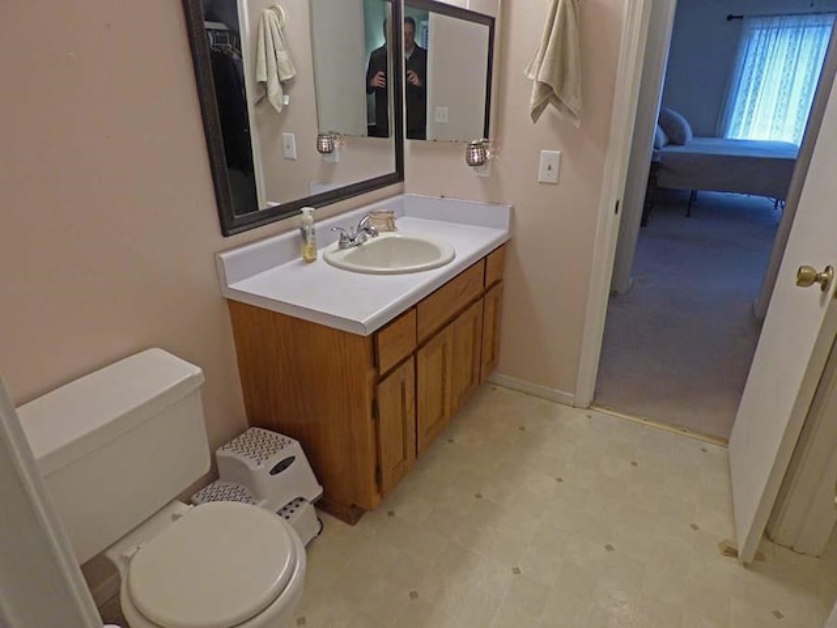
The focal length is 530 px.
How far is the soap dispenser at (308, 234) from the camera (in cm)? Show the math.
Edge pixels: (305, 206), (309, 263)
Actual size ≈ 19.3 cm
Apparent size = √((309 − 305)² + (263 − 206)²) = 57 px
Depth = focal length × actual size ÷ apparent size = 530 × 19.3 ÷ 57 = 179.5 cm
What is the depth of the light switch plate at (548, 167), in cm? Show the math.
Edge pixels: (551, 149), (547, 183)
Actual size ≈ 13.2 cm
Apparent size = √((551 − 547)² + (183 − 149)²) = 34 px
Depth = focal length × actual size ÷ apparent size = 530 × 13.2 ÷ 34 = 205.8 cm
